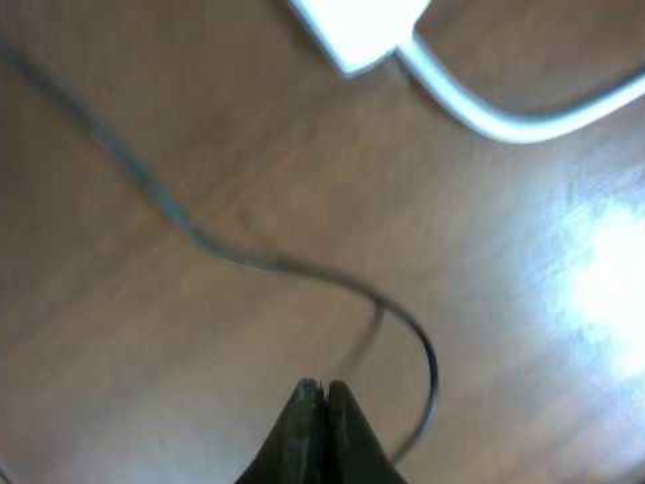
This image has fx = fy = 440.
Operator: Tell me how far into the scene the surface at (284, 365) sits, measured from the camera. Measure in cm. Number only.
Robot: 26.8
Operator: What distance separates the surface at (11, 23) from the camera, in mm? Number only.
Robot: 229
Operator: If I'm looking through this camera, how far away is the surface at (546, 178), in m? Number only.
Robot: 0.243
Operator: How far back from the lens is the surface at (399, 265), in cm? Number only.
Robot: 25.4
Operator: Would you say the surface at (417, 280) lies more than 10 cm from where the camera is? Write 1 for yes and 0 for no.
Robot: 1
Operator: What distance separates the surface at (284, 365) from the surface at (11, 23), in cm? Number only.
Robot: 24.0
